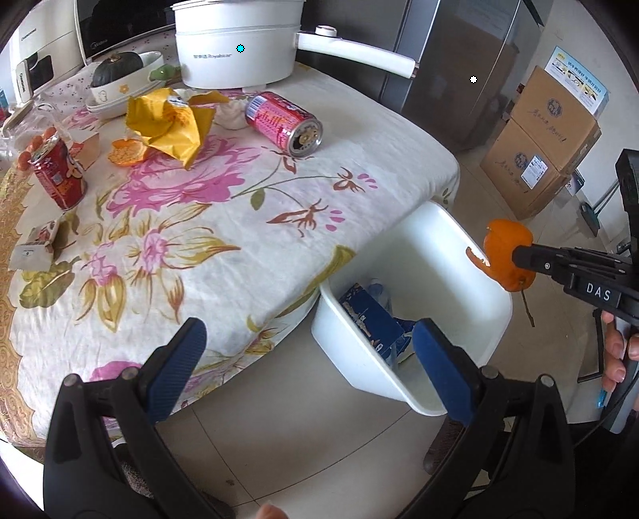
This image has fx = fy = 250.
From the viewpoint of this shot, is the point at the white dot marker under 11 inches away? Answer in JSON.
{"estimate": false}
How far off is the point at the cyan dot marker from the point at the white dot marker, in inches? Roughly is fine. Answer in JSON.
{"estimate_in": 25}
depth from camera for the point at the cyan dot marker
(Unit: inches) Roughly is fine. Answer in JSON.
{"estimate_in": 10}
